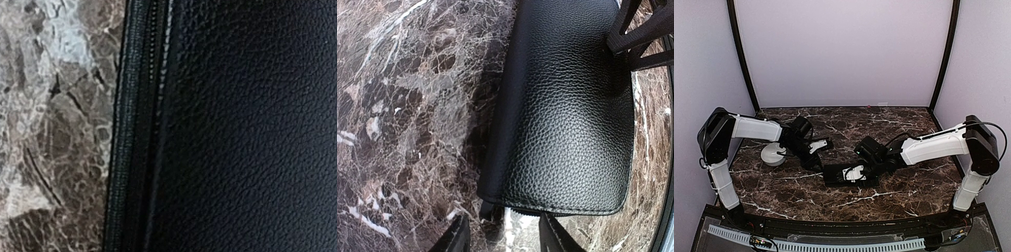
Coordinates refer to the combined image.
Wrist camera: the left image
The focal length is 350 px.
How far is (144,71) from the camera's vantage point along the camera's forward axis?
0.278ft

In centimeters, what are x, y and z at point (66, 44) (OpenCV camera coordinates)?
(-3.3, -2.7, 11.0)

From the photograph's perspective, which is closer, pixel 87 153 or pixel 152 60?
pixel 152 60

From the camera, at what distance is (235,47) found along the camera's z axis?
0.091 meters

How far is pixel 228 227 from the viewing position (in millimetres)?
94

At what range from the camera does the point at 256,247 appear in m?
0.099

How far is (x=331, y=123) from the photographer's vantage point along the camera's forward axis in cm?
11.1

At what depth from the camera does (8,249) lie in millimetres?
104

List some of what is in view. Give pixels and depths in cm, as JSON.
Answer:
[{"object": "case", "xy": [272, 112], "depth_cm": 9.8}]

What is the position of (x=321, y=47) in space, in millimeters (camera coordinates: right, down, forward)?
(50, -25, 106)

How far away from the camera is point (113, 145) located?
11.5 centimetres

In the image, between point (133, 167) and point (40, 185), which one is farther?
point (40, 185)

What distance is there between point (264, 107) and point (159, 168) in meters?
0.035

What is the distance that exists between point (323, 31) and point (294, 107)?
29 millimetres

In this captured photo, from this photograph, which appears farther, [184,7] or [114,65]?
[114,65]

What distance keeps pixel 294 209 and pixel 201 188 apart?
1.44 inches

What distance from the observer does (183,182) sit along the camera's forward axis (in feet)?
0.286

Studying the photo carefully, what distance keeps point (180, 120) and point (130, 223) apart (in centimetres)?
2.8
